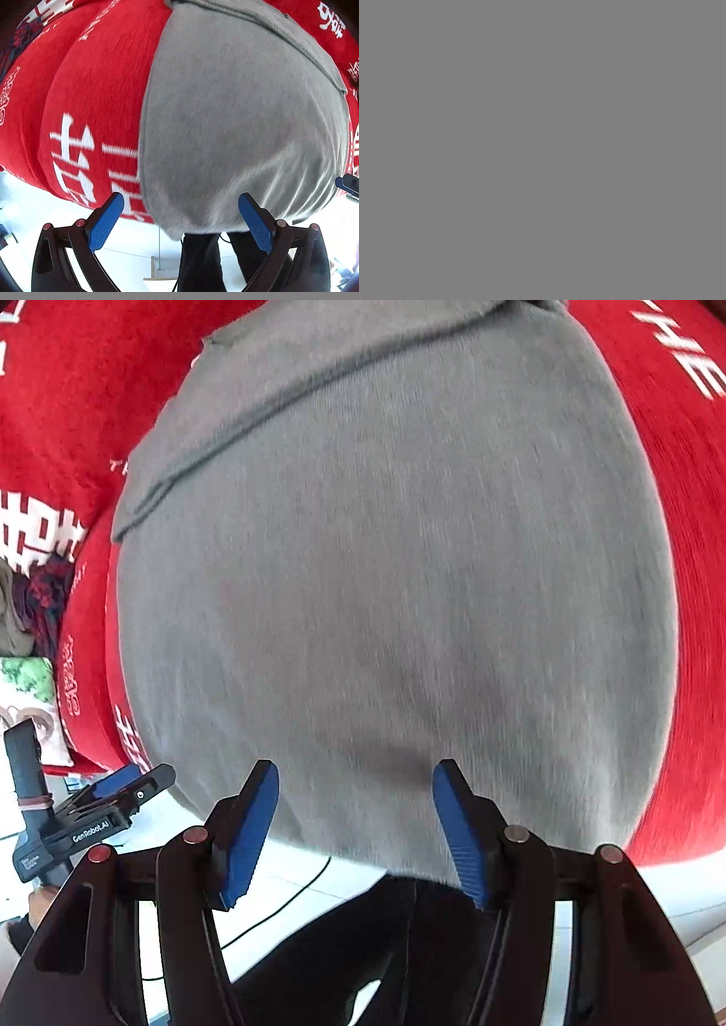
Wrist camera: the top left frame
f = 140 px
<question>How far is the point at <79, 124> from me, looking through this camera?
A) 12.5 cm
B) 21.1 cm</question>
<answer>A</answer>
<question>Tell me if the grey sweater near <236, 116> is nearer to the camera than 25 cm.
A) No
B) Yes</question>
<answer>B</answer>
<question>What is the depth value of the red blanket near <94, 90>?
A) 29.2 cm
B) 11.8 cm
C) 18.5 cm</question>
<answer>B</answer>
<question>Compute the depth of the point at <174, 64> in camera coordinates.
A) 10.8 cm
B) 5.8 cm</question>
<answer>A</answer>
<question>The point at <104, 67> is how far from the camera?
A) 11.2 cm
B) 23.1 cm
C) 16.1 cm
D) 7.8 cm</question>
<answer>A</answer>
<question>Quick one: depth of the point at <119, 145>?
A) 28.0 cm
B) 13.0 cm</question>
<answer>B</answer>
